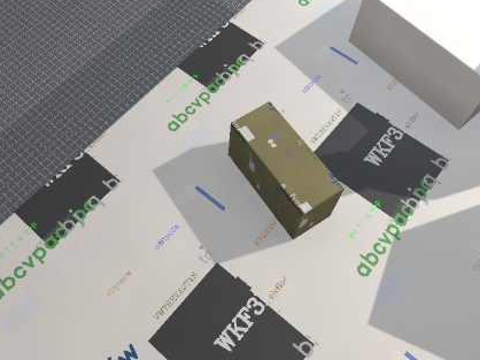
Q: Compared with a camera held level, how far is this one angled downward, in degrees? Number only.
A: 64
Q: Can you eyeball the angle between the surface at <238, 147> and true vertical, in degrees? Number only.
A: 0
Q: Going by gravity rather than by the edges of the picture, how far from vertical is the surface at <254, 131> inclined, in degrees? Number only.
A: 90
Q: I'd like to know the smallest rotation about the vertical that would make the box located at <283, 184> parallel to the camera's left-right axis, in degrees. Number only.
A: 55
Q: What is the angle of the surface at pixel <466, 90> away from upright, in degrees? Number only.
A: 0
